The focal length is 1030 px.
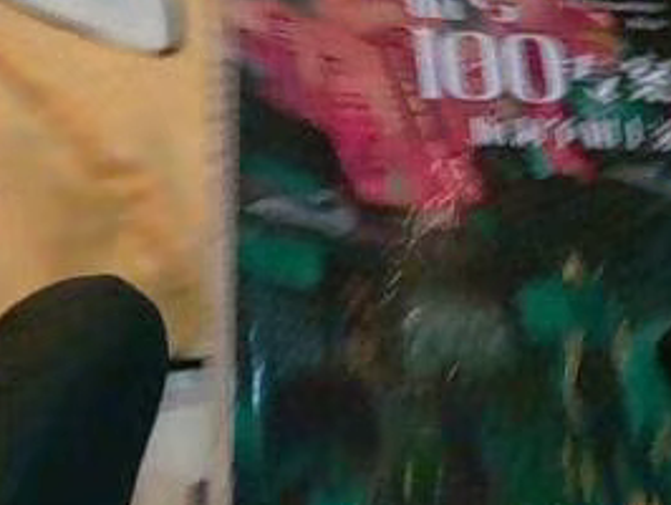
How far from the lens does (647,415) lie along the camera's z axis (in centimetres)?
25.5

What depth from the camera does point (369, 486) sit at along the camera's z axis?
239 millimetres

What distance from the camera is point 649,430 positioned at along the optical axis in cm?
25.4

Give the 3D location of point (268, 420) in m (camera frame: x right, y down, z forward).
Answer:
(-0.015, 0.039, 0.240)

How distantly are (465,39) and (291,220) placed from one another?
75 mm

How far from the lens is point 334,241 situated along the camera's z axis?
0.849 ft

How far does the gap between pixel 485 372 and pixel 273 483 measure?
5.8 centimetres

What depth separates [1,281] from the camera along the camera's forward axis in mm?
317

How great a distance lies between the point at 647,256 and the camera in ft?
0.888

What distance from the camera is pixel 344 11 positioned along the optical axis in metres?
0.285

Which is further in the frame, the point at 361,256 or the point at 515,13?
the point at 515,13

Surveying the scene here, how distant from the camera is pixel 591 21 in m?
0.295

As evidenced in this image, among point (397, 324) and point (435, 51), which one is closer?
point (397, 324)

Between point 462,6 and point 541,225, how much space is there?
2.71 inches

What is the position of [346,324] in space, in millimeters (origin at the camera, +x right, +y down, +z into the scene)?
(3, 18, 251)

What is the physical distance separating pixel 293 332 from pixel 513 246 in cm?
6.2

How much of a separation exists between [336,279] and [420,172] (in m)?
0.038

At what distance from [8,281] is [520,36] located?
169 mm

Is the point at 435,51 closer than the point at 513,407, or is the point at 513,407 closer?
the point at 513,407

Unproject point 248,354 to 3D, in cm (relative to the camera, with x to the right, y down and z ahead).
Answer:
(-2.0, 2.4, 24.5)

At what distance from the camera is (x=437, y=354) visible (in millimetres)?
252
